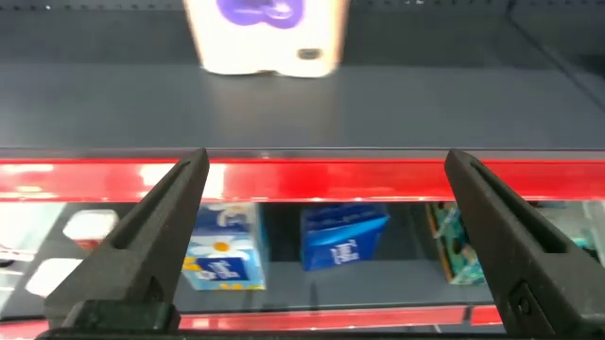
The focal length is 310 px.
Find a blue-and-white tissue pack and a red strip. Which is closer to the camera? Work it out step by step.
Blue-and-white tissue pack: at (341, 227), depth: about 52.5 cm
Red strip: at (484, 314), depth: about 58.5 cm
Comparison: 52.5 < 58.5
Closer to the camera: blue-and-white tissue pack
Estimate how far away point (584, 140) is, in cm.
27.9
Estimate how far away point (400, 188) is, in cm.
28.2
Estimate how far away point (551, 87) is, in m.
0.33
